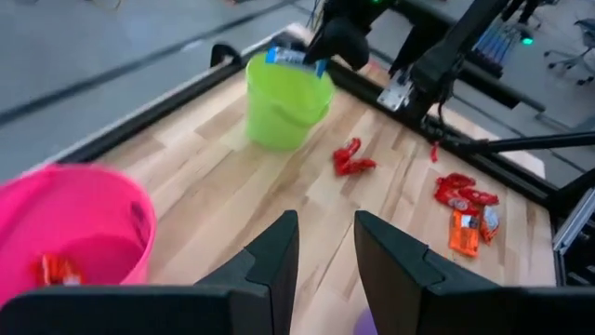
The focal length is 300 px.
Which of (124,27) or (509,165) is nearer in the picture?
(509,165)

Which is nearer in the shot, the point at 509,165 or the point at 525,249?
the point at 525,249

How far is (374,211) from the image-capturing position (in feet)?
1.677

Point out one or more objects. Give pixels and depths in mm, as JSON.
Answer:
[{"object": "orange candy", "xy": [56, 270], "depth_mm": 307}]

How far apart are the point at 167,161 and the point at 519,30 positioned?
1375 millimetres

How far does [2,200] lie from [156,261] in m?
0.160

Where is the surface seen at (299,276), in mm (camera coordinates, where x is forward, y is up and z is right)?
(405, -143, 0)

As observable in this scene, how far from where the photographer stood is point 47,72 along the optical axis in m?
1.592

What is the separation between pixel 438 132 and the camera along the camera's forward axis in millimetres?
676

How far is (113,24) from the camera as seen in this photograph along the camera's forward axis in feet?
6.558

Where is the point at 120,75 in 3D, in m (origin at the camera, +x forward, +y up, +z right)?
(1.720, 0.544, -1.035)

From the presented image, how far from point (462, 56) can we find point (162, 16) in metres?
2.303

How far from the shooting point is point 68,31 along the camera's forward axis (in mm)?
1840

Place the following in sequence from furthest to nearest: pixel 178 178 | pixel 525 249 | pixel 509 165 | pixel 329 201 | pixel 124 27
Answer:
pixel 124 27
pixel 509 165
pixel 525 249
pixel 329 201
pixel 178 178

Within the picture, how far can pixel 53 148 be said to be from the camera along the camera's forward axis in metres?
1.325

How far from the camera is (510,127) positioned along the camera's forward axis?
2624 millimetres

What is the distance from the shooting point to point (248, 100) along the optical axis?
47.8 cm

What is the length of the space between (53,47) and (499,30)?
2.236 m
